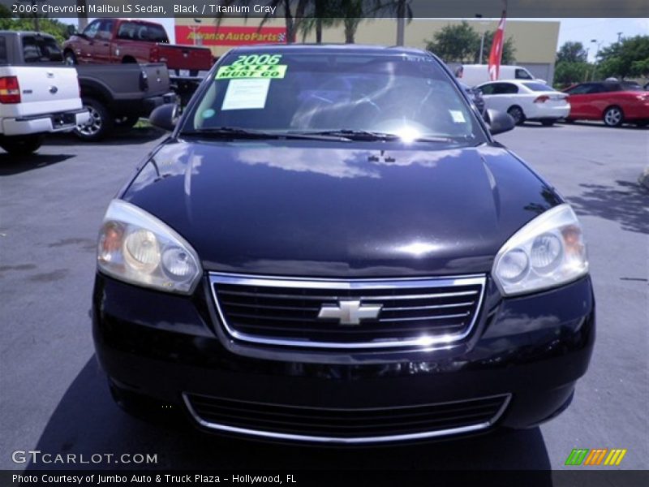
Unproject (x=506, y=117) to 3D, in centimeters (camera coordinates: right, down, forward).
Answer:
(126, -87, 421)

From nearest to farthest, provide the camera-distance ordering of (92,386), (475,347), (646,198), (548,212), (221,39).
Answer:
1. (475,347)
2. (548,212)
3. (92,386)
4. (646,198)
5. (221,39)

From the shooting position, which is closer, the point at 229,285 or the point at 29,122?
the point at 229,285

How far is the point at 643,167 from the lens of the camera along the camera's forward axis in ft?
34.1

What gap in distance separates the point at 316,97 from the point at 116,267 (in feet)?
5.56

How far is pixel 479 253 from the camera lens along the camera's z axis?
2.08 m

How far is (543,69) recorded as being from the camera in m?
58.6

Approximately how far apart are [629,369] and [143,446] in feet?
8.27

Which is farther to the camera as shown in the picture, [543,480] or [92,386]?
[92,386]

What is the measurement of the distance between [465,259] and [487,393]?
1.48ft

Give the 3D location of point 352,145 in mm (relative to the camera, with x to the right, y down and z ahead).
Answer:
(138, -483, 3000)

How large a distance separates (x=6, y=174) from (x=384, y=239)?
307 inches

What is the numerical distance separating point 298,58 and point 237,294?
7.05 feet

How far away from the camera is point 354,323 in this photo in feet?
6.43

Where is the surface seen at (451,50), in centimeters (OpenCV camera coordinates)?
(1159, -1759, 5547)

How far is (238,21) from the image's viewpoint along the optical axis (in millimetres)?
48219

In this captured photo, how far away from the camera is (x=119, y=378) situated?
2.13 m

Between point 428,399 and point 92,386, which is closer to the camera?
point 428,399

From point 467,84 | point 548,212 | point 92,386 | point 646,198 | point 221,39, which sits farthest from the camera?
point 221,39

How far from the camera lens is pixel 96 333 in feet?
7.09

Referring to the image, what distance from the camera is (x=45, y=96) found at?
8.66 metres

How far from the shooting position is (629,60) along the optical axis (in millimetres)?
53125

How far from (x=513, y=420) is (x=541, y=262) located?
1.87ft
